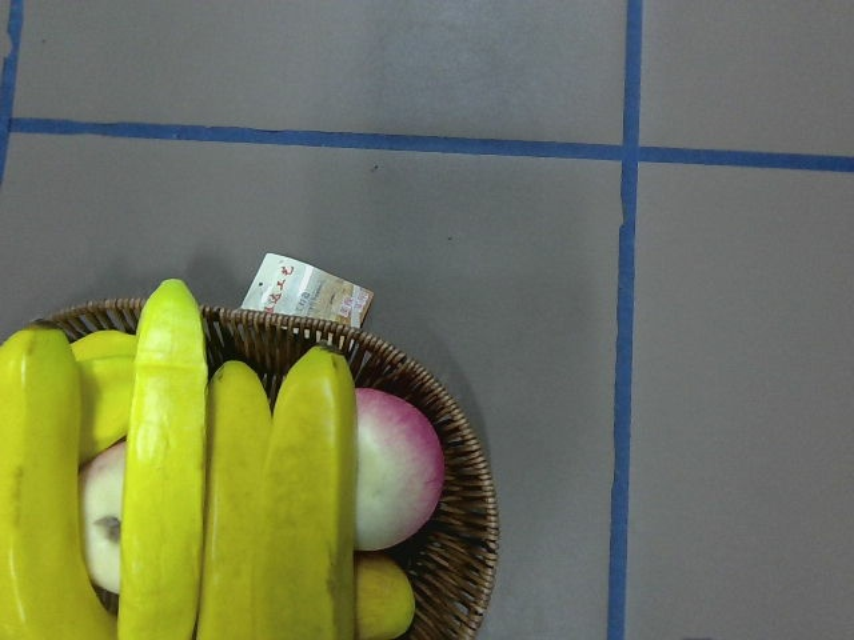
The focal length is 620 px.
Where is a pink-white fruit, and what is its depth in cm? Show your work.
Position in the image: (402, 460)
Opposite edges: (400, 399), (400, 540)
Span in pixels = 540 − 399 = 141 px
Actual span ≈ 6.8 cm
Distance = focal length × actual span / span in pixels = 620 × 6.8 / 141 = 29.9 cm
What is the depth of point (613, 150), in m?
0.387
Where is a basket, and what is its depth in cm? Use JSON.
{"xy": [449, 559], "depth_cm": 34.3}
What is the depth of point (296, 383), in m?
0.273
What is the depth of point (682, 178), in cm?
38.5
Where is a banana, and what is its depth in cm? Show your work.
Position in the image: (303, 599)
Opposite edges: (261, 492), (354, 493)
Span in pixels = √((354 − 261)² + (493 − 492)²) = 93 px
Actual span ≈ 3.9 cm
Distance = focal length × actual span / span in pixels = 620 × 3.9 / 93 = 26.0 cm
